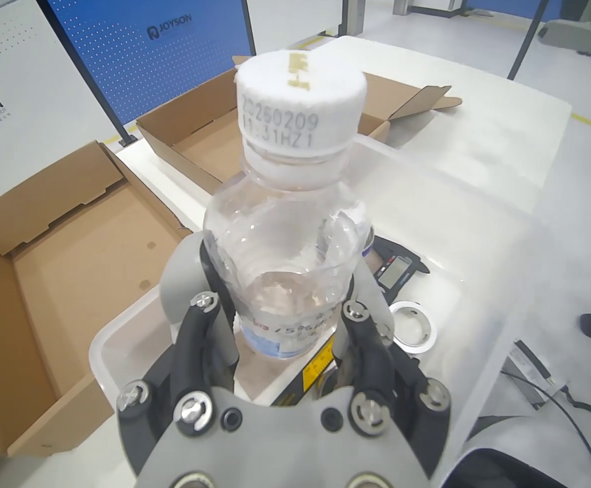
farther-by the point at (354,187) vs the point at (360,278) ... 18 centimeters.
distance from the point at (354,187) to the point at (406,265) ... 11 centimeters.
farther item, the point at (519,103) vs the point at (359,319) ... The point at (519,103).
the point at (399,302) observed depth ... 24 centimeters.
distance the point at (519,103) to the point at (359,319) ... 64 centimeters.
